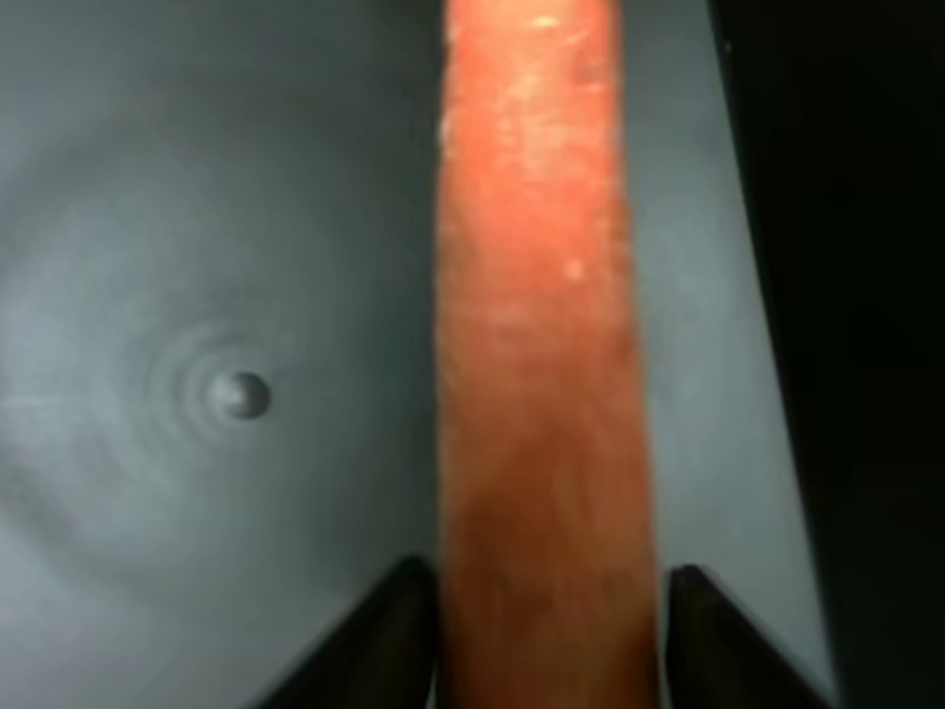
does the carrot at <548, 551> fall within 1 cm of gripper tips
No
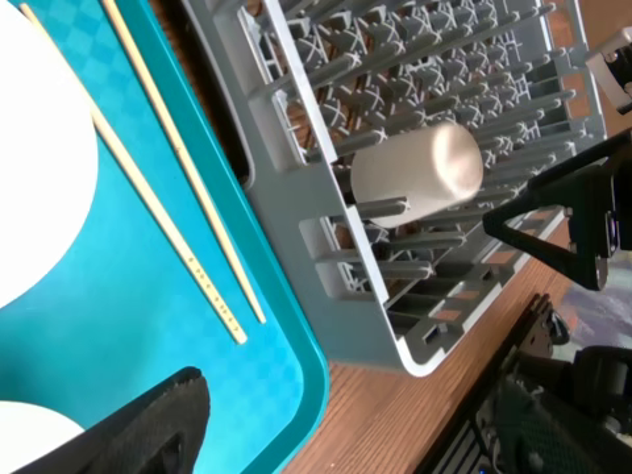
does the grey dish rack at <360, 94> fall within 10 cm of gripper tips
No
